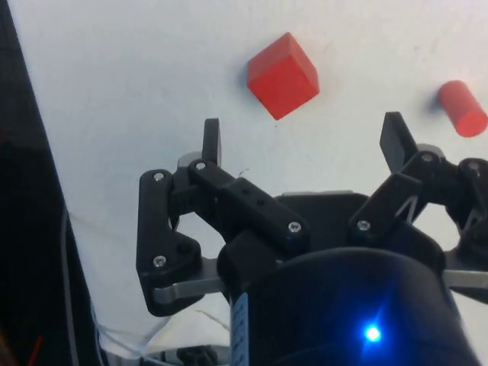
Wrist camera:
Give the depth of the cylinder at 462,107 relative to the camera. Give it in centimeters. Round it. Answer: approximately 43 centimeters
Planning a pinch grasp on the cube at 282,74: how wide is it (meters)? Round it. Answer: approximately 0.06 meters
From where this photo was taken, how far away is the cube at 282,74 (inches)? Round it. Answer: approximately 16 inches
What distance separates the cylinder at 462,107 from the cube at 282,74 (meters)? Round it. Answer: approximately 0.17 meters
